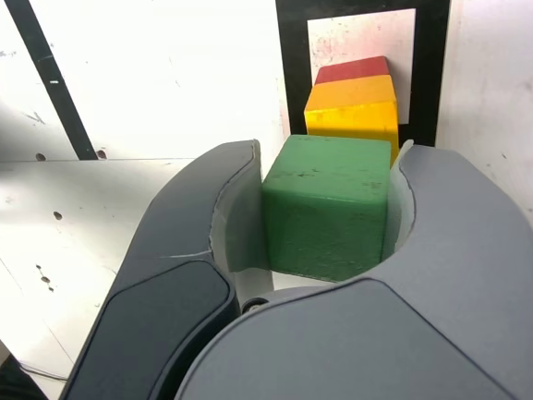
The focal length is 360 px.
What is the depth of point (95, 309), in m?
0.437
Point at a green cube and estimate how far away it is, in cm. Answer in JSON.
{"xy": [325, 185], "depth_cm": 11.7}
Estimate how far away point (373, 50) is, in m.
0.218
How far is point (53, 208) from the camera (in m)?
0.354
